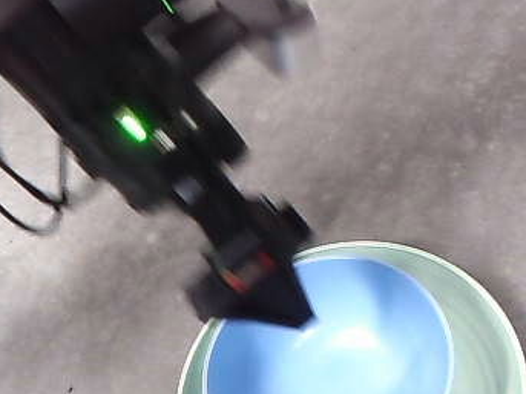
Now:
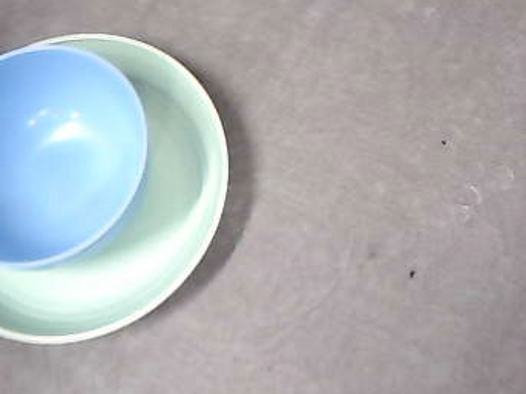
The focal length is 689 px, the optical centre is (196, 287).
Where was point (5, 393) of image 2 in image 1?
out of view
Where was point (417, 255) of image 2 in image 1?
[525, 360]
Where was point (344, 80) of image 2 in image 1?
[421, 215]
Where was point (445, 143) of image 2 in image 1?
out of view
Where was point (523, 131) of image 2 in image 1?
out of view
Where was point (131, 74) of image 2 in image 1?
hidden
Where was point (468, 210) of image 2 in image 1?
out of view
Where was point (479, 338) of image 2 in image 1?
out of view
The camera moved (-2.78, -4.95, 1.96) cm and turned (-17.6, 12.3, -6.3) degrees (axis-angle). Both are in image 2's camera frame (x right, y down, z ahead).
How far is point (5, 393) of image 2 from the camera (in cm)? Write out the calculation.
In image 1: out of view, so can't triangulate
Estimated depth: about 41.9 cm
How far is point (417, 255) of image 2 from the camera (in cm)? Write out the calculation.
In image 1: (525, 360)
Lens distortion: small
Corrected for the turn = (525, 360) rotated by (17.6, -12.3, 6.3) degrees = (361, 174)
Shift in y = 174 - 255 = -81 px
Pixels from centre = 174 - 287 = -113 px
Depth = (focal length * move down - pixels from centre * move ahead) / shift = (689 * (-4.95) - (-113) * 1.96) / (-81) = (-3410.55 - (-221.48)) / (-81) = -3189.07 / (-81) = 39.4 cm
